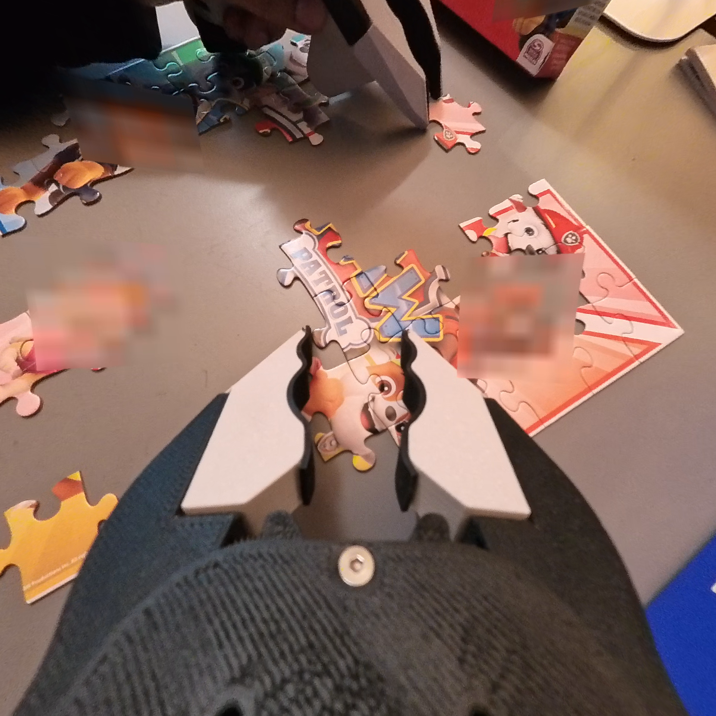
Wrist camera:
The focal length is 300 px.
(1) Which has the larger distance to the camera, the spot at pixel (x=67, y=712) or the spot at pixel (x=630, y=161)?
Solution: The spot at pixel (x=630, y=161).
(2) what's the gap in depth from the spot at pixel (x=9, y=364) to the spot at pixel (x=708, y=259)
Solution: Roughly 1.1 inches.
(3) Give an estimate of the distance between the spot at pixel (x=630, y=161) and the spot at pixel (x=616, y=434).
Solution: Roughly 7.0 inches.
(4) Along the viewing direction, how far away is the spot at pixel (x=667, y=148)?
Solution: Roughly 7.8 inches.
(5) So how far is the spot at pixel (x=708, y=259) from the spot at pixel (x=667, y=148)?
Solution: Roughly 3.3 inches.
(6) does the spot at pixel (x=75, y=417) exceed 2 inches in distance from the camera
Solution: Yes.
